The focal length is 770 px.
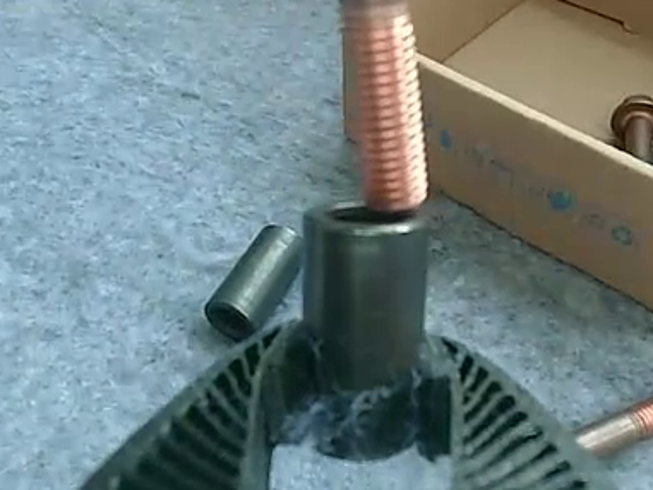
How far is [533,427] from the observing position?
99 mm

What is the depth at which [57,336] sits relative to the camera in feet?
0.80

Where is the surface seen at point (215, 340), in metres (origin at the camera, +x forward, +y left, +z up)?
(0.242, 0.033, -0.029)

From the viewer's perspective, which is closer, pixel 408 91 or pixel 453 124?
pixel 408 91

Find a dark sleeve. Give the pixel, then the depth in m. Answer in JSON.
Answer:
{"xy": [365, 292], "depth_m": 0.105}

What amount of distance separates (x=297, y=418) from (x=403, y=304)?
2.3cm

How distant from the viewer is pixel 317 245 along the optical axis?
10.6cm

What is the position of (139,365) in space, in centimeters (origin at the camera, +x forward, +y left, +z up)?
(23.6, 5.4, -3.5)

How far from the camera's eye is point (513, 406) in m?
0.10

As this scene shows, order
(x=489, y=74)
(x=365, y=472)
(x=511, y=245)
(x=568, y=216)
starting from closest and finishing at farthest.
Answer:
(x=365, y=472)
(x=568, y=216)
(x=511, y=245)
(x=489, y=74)

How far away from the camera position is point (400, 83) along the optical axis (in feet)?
0.33

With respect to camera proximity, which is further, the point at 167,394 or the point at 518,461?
the point at 167,394

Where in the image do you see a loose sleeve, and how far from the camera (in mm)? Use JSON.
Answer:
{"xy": [252, 281], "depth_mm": 238}

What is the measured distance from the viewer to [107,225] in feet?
0.90

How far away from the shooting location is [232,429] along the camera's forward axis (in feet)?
0.33

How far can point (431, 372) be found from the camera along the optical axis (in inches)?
4.40

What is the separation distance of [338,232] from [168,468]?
3.5cm

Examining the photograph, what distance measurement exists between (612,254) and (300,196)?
0.365 ft

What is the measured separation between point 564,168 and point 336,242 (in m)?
0.15
